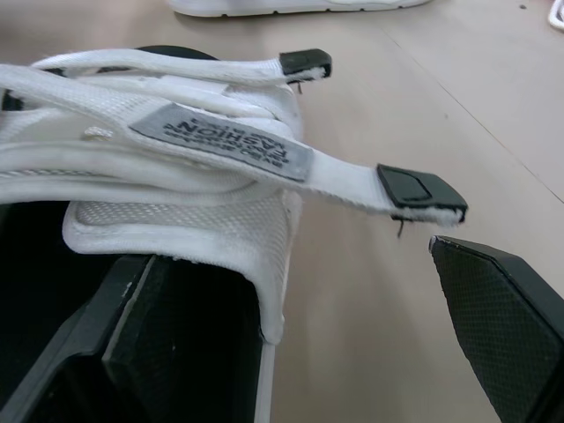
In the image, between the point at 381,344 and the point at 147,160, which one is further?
the point at 381,344

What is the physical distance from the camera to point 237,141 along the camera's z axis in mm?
75

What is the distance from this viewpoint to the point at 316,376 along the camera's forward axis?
10.1 cm

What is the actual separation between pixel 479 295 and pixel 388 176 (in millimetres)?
34

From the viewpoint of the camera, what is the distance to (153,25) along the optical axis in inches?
10.23

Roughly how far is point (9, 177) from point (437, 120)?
20.1cm

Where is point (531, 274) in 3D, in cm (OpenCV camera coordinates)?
(5.0, 1.3, 6.9)

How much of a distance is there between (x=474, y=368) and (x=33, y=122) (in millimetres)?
115

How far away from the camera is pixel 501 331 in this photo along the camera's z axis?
6.8 cm

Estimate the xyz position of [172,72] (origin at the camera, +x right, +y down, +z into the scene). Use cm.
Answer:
(-4.0, -5.0, 12.3)

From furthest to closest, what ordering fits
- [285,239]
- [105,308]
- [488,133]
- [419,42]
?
1. [419,42]
2. [488,133]
3. [285,239]
4. [105,308]

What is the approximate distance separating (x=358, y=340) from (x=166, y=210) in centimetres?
7.3

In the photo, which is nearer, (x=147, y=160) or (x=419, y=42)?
(x=147, y=160)

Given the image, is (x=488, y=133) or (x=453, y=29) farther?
(x=453, y=29)

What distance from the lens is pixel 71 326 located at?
5.6 centimetres

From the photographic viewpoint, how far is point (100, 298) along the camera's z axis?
6.0 centimetres

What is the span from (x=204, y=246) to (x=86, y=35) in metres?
0.248

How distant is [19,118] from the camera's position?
7.7 cm

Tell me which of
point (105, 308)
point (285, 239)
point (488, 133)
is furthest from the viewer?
point (488, 133)

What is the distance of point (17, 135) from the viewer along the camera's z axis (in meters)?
0.076

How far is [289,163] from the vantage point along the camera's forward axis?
2.94 inches

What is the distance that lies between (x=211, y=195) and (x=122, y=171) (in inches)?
0.79

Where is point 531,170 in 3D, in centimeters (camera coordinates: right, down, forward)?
(12.7, -2.2, 17.4)
